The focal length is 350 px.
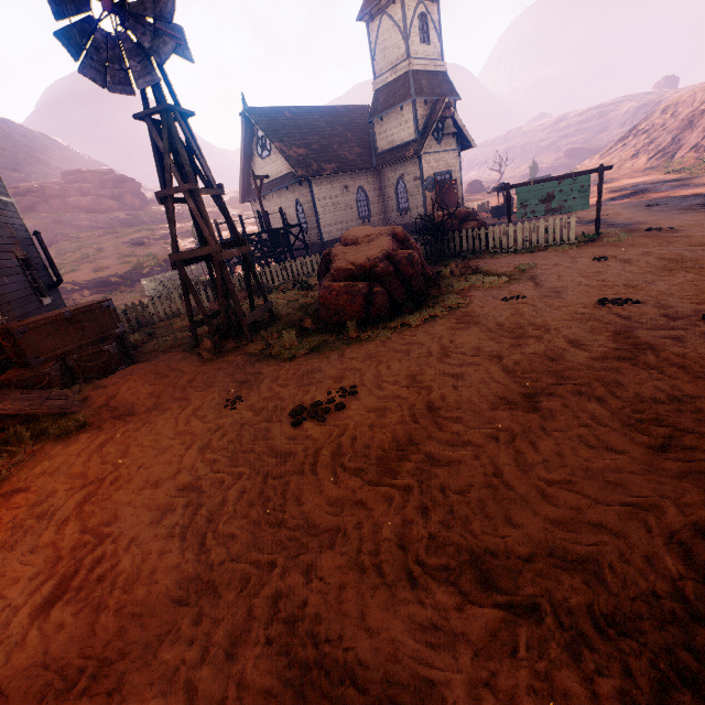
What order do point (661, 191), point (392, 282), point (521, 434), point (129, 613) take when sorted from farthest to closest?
1. point (661, 191)
2. point (392, 282)
3. point (521, 434)
4. point (129, 613)

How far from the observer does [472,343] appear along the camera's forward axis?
6.34 m

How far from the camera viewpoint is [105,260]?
104ft

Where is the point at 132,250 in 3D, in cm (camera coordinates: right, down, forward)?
(-2067, -958, 3316)

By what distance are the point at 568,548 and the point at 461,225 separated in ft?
46.8

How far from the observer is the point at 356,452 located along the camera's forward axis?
4113 mm

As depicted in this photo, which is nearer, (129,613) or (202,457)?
(129,613)

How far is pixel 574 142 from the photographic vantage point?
78625 millimetres

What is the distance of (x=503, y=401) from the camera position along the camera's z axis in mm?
4457

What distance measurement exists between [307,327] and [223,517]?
5.44 metres

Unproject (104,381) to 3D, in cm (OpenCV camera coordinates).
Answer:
(-510, 60, 723)

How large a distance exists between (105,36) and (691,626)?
1158 cm

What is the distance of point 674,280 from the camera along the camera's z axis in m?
7.28

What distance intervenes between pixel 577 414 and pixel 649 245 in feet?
31.2

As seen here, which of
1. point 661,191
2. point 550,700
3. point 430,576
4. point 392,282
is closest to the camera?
point 550,700

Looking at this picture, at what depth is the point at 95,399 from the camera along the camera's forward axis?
21.8 ft

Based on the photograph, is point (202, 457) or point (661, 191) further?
point (661, 191)

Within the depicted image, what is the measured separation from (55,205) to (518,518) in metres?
58.0

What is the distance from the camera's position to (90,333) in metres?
8.26

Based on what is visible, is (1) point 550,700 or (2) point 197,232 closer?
(1) point 550,700

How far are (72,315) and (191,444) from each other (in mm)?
5379

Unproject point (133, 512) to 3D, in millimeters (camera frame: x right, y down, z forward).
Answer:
(-2415, 1770, 3893)

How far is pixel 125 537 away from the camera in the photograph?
11.8 ft
